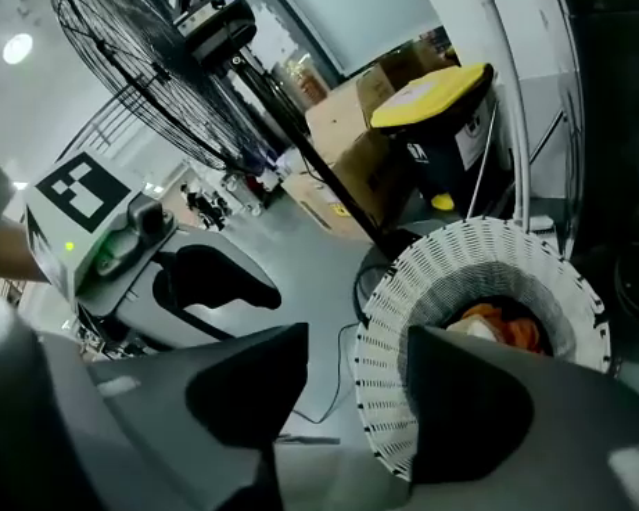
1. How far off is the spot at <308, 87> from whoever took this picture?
99.5 centimetres
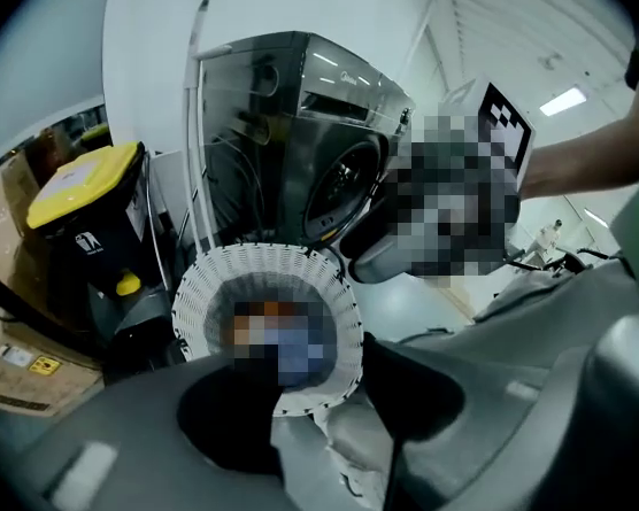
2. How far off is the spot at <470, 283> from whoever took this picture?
108.2 centimetres
